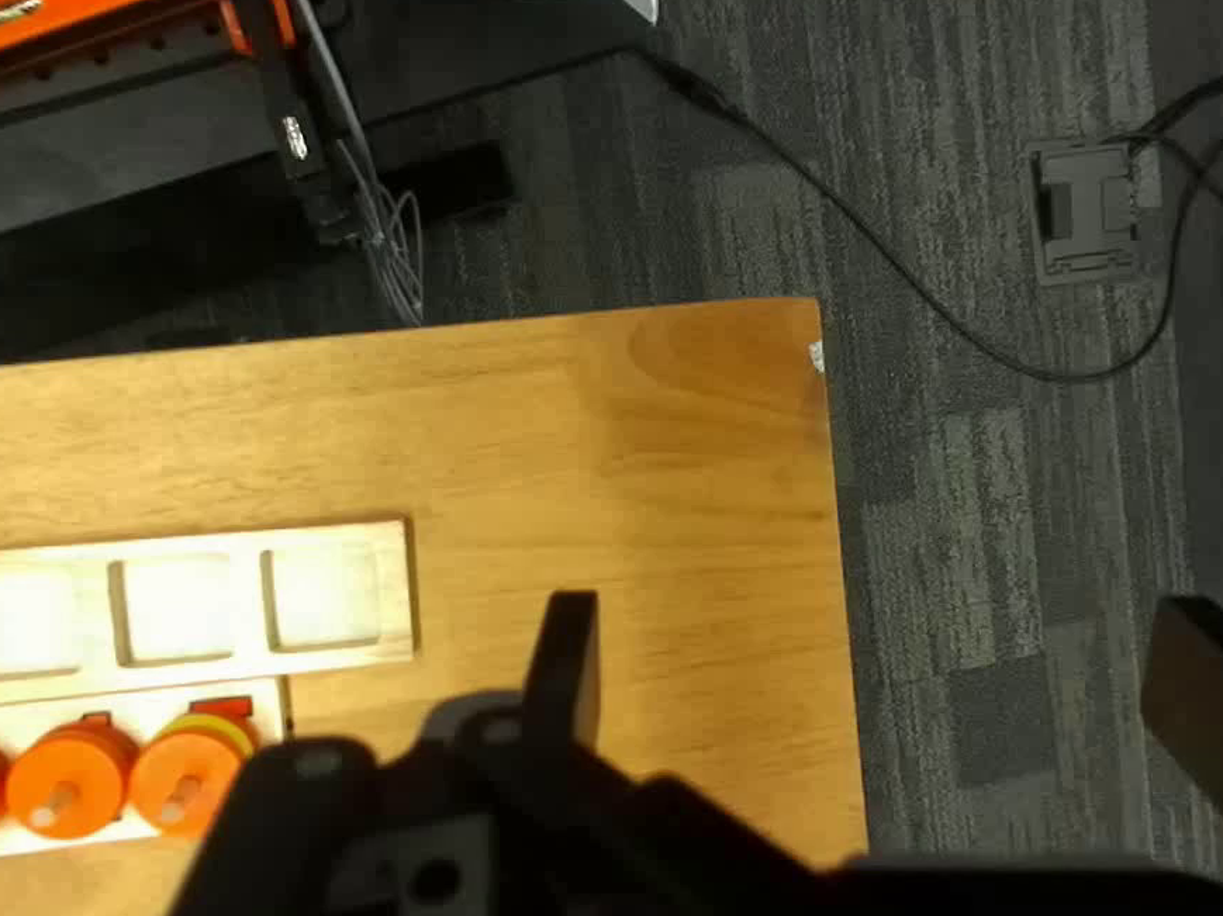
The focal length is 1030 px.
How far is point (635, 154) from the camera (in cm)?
128.2
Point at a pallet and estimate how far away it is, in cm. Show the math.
Pixel: (120, 616)
Opposite edges: (86, 544), (99, 694)
Apparent size = √((99 − 86)² + (694 − 544)²) = 151 px
True size ≈ 5.3 cm
Depth = focal length × true size ÷ apparent size = 1030 × 5.3 ÷ 151 = 36.2 cm
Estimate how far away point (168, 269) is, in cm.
109.9
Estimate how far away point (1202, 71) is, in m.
1.435
